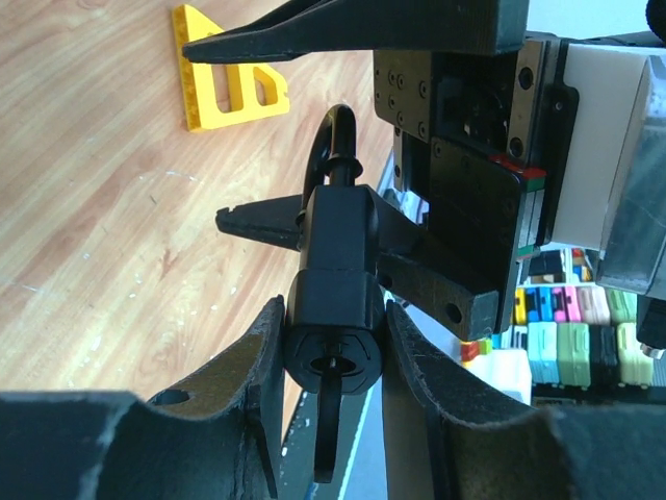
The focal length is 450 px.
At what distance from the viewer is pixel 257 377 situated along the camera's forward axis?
8.7 centimetres

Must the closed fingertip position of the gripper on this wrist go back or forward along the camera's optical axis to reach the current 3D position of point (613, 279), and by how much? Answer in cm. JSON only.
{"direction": "back", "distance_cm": 5.0}

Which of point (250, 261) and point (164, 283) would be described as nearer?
point (164, 283)

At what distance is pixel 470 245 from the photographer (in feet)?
0.52

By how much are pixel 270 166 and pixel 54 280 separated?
23.1 cm

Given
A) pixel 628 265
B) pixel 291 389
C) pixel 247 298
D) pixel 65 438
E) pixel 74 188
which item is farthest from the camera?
pixel 291 389

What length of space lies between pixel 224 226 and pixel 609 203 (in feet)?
0.48

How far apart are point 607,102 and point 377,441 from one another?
0.55 m

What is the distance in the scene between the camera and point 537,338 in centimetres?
360.4

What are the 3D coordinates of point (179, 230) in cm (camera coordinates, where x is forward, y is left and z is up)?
(34.3, 11.6, 1.5)

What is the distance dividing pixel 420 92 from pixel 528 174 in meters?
0.06

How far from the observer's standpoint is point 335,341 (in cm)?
11.5

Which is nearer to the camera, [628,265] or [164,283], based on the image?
[628,265]

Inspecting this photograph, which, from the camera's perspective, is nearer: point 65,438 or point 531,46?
point 65,438

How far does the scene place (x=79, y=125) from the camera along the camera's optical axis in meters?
0.28

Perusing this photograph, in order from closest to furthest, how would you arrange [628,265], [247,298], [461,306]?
[628,265] → [461,306] → [247,298]

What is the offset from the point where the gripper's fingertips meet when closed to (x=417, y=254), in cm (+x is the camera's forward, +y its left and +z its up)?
(1.7, -3.0, 1.7)

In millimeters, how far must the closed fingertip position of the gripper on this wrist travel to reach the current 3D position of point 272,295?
288

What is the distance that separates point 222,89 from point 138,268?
179 millimetres

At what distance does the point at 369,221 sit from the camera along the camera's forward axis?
131 mm

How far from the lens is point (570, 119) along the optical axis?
4.87 inches

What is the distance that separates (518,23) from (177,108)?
0.989ft

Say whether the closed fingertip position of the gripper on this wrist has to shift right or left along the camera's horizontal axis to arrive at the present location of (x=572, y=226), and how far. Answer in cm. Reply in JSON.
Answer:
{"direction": "right", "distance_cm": 7.0}

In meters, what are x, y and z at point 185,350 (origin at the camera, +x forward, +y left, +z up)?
(0.338, 0.110, -0.075)

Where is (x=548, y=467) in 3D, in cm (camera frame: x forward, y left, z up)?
(4.0, -2.0, -2.0)

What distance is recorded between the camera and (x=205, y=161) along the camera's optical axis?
373 mm

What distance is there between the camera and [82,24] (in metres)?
0.29
